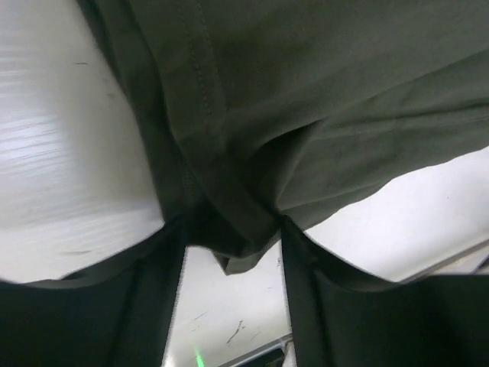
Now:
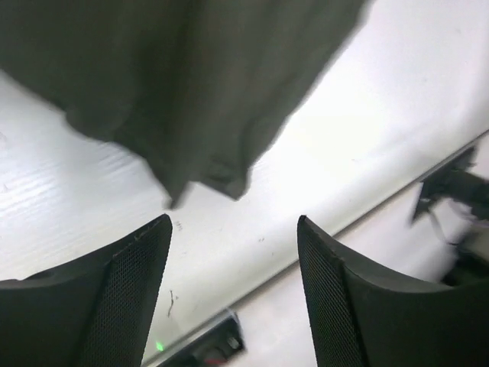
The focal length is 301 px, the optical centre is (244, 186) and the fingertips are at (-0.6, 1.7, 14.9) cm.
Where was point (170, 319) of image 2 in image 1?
[227, 345]
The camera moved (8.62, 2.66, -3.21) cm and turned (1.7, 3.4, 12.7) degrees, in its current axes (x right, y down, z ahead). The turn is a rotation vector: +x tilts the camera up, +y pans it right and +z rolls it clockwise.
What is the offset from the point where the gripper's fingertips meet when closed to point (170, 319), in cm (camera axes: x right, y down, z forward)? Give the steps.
Same point in image 1: (227, 345)
Lens distortion: small
With the camera's turn undone = (227, 345) rotated by (-1.7, -3.4, -12.7) degrees = (246, 359)
Parallax in x = 246 - 170 = 76 px
Pixels from centre = 246 - 244 = 2 px
Depth = (focal length × move right - pixels from centre × move ahead) / parallax = (301 × 8.62 - 2 × (-3.21)) / 76 = (2594.62 - (-6.42)) / 76 = 2601.04 / 76 = 34.2 cm
Right of the camera = (x - centre x) × depth / focal length = (170 - 244) × 34.2 / 301 = -8.4 cm
Down from the camera = (y - centre y) × depth / focal length = (319 - 186) × 34.2 / 301 = 15.1 cm
From the fingertips = (right, down, depth) - fingertips = (-8.4, 15.1, 34.2) - (-0.6, 1.7, 14.9) = (-7.8, 13.4, 19.3) cm
Between the fingers? no
